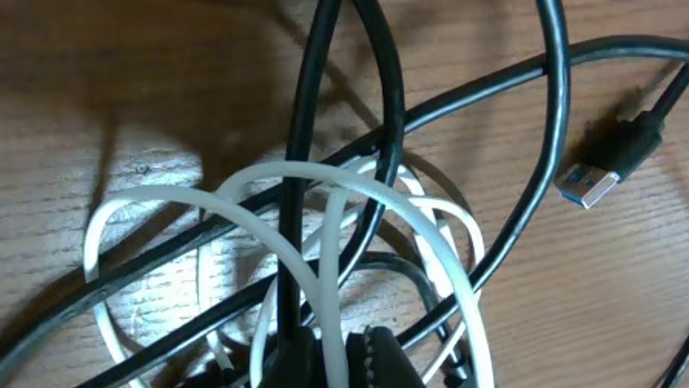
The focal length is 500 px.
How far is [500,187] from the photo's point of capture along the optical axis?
0.150 meters

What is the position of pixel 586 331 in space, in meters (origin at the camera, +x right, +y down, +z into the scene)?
(0.096, 0.055, 0.200)

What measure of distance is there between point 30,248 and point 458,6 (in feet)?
0.371

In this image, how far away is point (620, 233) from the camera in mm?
180

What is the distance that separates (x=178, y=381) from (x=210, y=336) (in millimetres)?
18

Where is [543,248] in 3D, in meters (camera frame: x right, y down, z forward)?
(0.067, 0.018, 0.169)

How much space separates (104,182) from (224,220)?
0.027 m

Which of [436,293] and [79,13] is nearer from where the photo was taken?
[79,13]

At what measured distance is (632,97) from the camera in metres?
0.153

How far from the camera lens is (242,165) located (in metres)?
0.119

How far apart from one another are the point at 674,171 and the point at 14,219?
0.656 ft

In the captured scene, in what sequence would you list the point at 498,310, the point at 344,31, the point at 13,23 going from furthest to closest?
the point at 498,310 > the point at 344,31 > the point at 13,23

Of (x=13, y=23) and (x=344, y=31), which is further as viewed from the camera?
(x=344, y=31)

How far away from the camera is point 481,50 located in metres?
0.127

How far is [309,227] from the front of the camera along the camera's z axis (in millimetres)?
129

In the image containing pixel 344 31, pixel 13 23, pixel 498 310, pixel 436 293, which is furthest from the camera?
pixel 498 310

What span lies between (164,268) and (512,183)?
0.101 meters

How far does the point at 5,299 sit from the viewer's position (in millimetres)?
113

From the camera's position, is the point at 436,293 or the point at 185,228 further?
the point at 436,293

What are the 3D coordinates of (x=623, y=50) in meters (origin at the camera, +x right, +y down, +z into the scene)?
(0.073, -0.038, 0.130)

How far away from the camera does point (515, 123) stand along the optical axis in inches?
5.57

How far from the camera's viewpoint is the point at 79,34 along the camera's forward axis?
0.311 ft

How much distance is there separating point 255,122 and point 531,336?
136 millimetres
